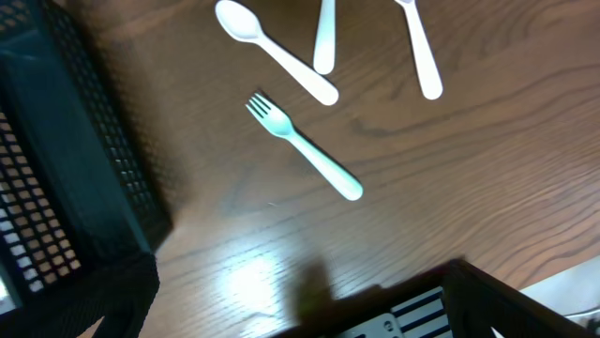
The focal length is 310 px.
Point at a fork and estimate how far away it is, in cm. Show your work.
Location: (276, 121)
Opposite edges: (250, 98), (358, 198)
Size in pixels = sqrt((358 - 250)^2 + (198 - 98)^2) = 147 px
Physical size: about 16.2 cm
Depth = focal length * physical size / size in pixels = 310 * 16.2 / 147 = 34.2 cm
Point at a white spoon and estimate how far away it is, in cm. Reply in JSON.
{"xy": [238, 20], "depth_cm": 32.0}
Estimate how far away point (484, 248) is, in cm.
35.3
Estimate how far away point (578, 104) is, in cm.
34.0
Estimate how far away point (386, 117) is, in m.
0.338
